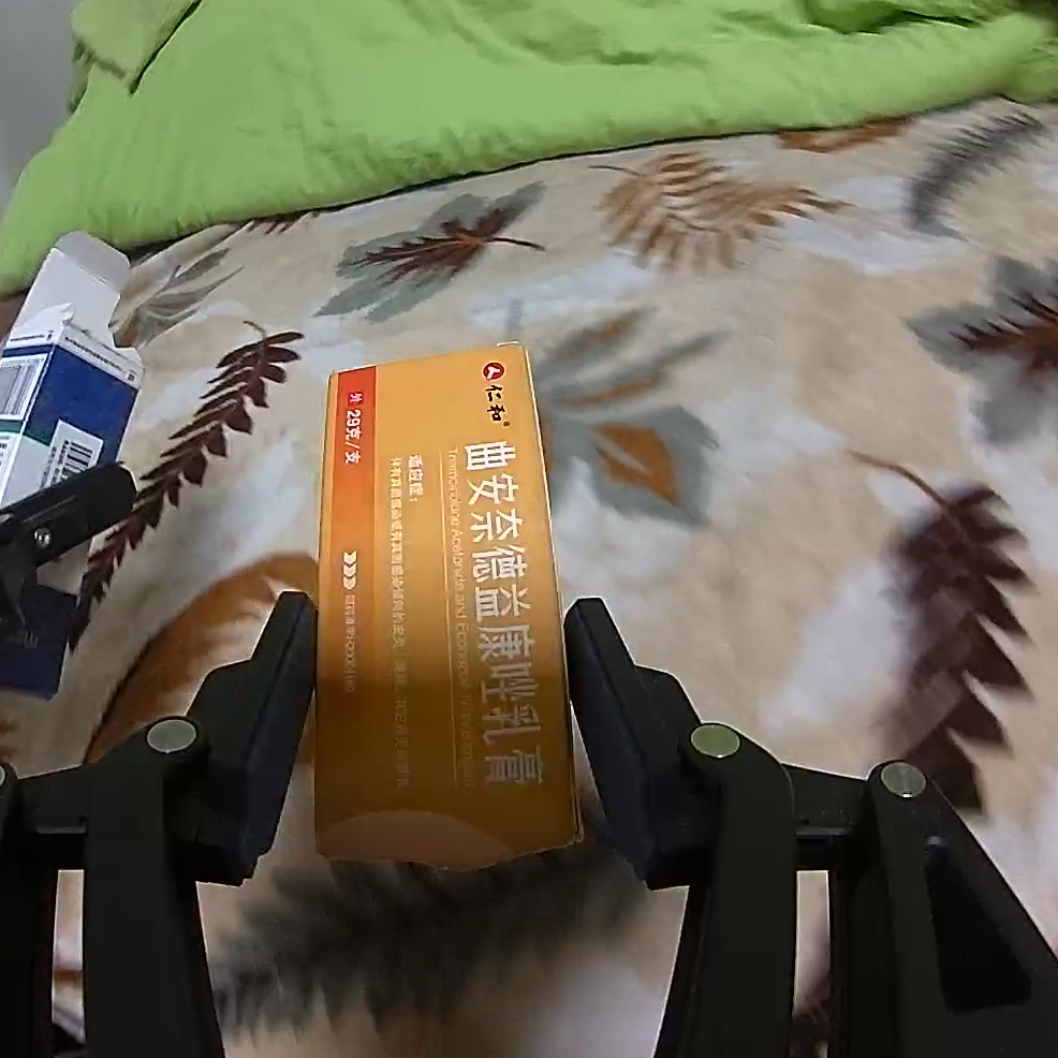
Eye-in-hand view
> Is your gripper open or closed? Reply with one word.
Open
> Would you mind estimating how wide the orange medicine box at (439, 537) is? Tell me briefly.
Around 4.4 cm, I'd say.
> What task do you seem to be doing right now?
I seem to be picking up or placing a medicine box on a bed.
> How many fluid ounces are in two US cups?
Two US cups hold 16 US fluid ounces.
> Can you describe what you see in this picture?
An orange box with Chinese text sits between two black gripper jaws above a leaf-patterned blanket, with a blue and white box to the left and bright green fabric behind.
